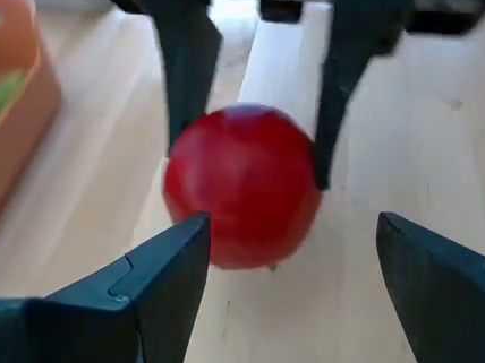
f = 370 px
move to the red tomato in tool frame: 0.019 meters left / 0.005 meters up / 0.030 meters forward
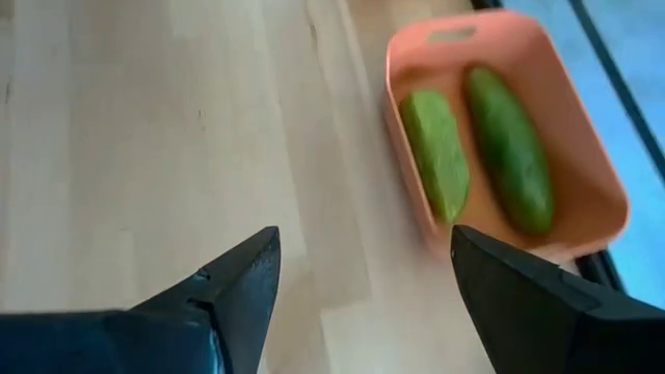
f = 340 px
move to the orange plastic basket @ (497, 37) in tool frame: 0.138 meters right / 0.076 meters up / 0.238 meters forward
